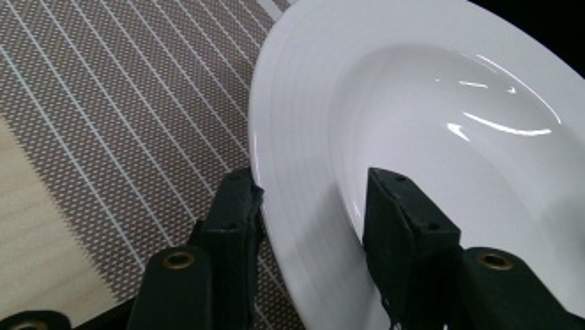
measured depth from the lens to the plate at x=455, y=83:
0.19 metres
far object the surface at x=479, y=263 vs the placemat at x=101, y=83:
the placemat at x=101, y=83
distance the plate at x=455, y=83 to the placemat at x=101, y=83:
0.16 metres
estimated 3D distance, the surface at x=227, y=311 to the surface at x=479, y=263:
0.05 metres
